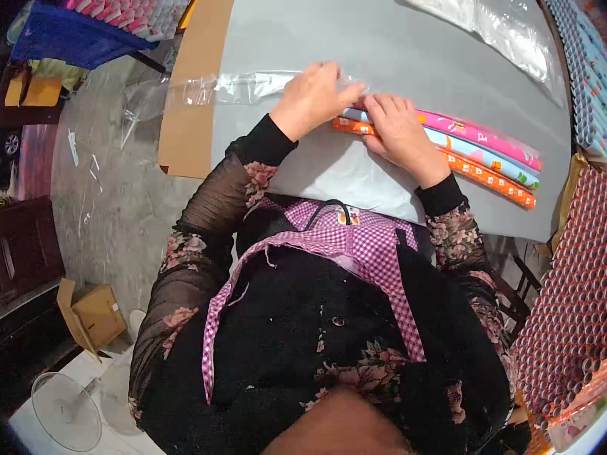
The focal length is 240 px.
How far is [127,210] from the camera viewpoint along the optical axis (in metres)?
1.007

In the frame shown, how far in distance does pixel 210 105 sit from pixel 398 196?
389mm

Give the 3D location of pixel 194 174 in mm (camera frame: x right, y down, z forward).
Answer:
(-214, -104, 416)

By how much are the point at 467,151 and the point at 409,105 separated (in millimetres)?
139

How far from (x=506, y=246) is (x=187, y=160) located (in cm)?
122.5

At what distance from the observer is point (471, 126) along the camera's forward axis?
302mm

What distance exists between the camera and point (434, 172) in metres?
0.287

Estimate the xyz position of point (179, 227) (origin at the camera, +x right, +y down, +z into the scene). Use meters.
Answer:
(-0.170, 0.000, 0.290)

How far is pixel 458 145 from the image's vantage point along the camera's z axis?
31.8cm

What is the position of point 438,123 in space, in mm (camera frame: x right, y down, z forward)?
(219, -171, 309)

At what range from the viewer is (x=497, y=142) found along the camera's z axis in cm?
29.9

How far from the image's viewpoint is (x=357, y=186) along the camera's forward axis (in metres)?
0.390

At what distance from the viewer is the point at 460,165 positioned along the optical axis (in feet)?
1.076

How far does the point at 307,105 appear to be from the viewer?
256 millimetres

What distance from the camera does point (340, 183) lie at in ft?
1.286

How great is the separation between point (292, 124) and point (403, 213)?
259 millimetres
